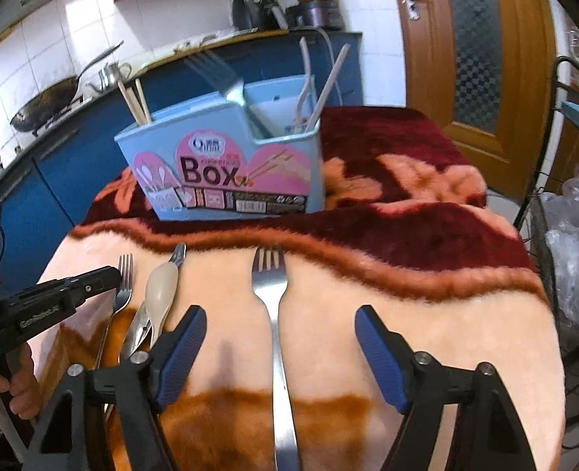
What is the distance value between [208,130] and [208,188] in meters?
0.054

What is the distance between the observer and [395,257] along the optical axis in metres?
0.160

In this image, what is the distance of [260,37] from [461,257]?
997 millimetres

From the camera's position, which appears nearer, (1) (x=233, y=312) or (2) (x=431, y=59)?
(1) (x=233, y=312)

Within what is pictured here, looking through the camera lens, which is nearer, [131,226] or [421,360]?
[421,360]

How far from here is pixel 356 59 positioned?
3.746ft

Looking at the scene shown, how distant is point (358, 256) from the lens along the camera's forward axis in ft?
0.545

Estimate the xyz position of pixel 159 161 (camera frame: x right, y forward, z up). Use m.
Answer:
(-0.114, 0.189, 0.067)

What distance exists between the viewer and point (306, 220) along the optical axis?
20.3 cm

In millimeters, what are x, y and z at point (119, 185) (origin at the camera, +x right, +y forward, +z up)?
(-296, 350, 91)

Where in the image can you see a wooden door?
(478, 38)

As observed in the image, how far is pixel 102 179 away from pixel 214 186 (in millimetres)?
644

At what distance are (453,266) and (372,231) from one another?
68mm

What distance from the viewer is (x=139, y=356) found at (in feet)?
0.221

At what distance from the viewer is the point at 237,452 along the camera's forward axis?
8.7cm

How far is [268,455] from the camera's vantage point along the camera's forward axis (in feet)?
0.278

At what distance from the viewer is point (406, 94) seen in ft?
3.614

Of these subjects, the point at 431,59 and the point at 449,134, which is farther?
the point at 449,134
